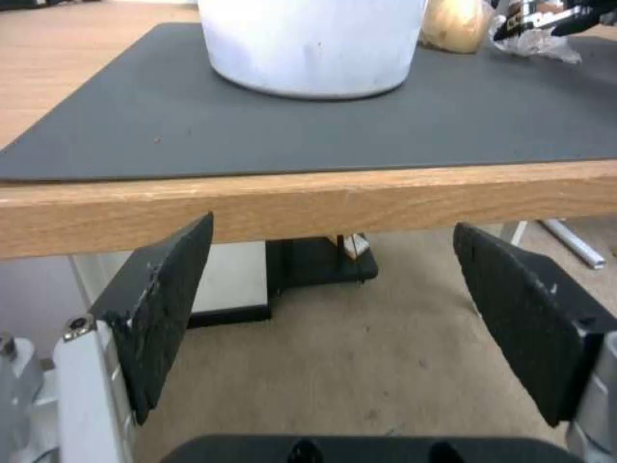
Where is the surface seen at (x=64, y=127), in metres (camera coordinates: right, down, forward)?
(-0.147, -0.048, 0.187)

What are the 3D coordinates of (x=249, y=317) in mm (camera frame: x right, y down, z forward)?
(-207, 223, 1108)

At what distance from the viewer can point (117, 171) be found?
0.508 ft

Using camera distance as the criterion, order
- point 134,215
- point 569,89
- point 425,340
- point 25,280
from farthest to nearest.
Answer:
point 425,340, point 25,280, point 569,89, point 134,215

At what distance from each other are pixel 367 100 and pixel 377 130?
0.05 metres

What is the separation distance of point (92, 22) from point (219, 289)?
71.3 centimetres

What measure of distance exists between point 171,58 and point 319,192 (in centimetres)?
24.2

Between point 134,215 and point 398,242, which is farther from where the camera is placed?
point 398,242

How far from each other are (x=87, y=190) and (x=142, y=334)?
97 millimetres

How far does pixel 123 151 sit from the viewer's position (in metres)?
0.17

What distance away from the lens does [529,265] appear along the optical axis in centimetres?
9.2

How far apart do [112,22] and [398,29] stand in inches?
17.56

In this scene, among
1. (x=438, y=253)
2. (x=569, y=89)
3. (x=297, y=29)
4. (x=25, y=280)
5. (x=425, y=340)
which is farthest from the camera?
(x=438, y=253)

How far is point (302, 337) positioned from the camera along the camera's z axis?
3.534ft

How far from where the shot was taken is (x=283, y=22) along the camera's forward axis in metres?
0.21

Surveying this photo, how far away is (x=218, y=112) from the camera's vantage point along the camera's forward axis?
217 millimetres

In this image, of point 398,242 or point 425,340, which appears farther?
point 398,242

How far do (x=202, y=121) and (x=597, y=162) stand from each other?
249 mm

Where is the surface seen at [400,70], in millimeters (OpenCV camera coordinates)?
(75, -101, 258)

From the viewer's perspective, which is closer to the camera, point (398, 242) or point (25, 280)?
point (25, 280)

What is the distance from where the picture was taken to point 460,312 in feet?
3.89

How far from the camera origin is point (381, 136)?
0.20 meters

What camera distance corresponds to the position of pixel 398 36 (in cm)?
23.8
